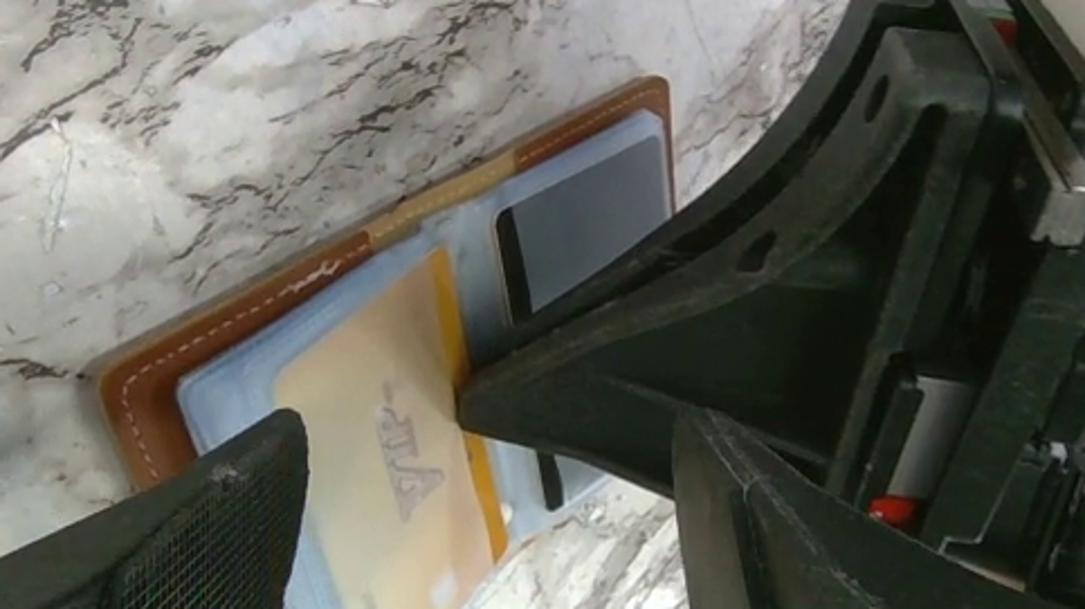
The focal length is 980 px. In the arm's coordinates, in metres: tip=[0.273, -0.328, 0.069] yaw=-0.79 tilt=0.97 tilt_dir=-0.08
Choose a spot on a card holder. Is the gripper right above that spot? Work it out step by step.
Card holder: pixel (140, 374)
Going straight down, the gripper lands at: (306, 358)
Gap right in the image ≈ -0.028 m
Gap up in the image ≈ 0.003 m
Image right, in the arm's axes = (cos(yaw), sin(yaw)) = (cos(-0.79), sin(-0.79)) = (0.704, -0.710)
Image up, in the arm's axes = (-sin(yaw), cos(yaw)) = (0.710, 0.704)
Move = gap right * image right + gap up * image up = -0.028 * (0.704, -0.710) + 0.003 * (0.710, 0.704) = (-0.018, 0.022) m
New position = tip + move = (0.273, -0.328) + (-0.018, 0.022) = (0.255, -0.306) m
Length of the move = sqrt((-0.018)^2 + 0.022^2) = 0.028 m
Lined up (within 0.02 m)? 0.028 >= 0.02, so no
